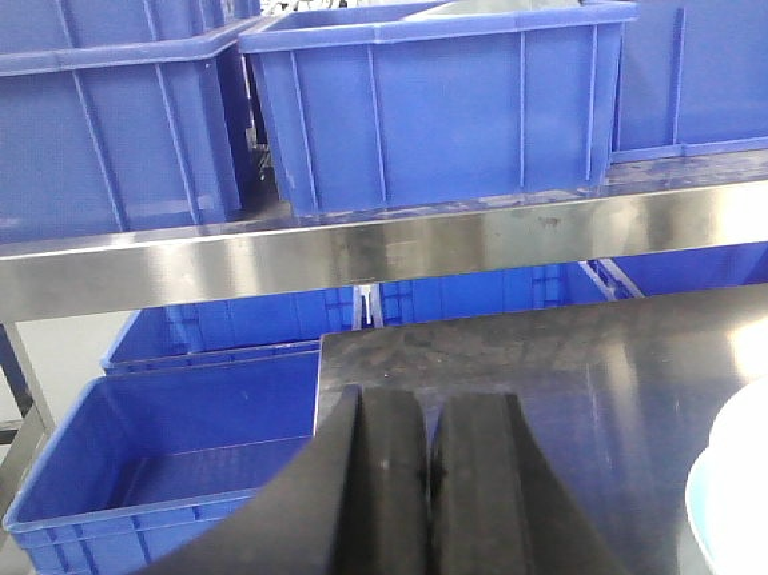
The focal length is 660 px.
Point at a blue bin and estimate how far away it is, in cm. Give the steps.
Position in the image: (393, 112)
Endpoints: (265, 117), (614, 84)
Size in pixels = √((614 - 265)² + (117 - 84)²) = 351 px
Real size ≈ 32.5 cm
Depth = focal length × real size / size in pixels = 660 × 32.5 / 351 = 61.1 cm
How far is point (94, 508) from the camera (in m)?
0.992
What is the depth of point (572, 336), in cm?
57.0
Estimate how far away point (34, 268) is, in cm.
56.2
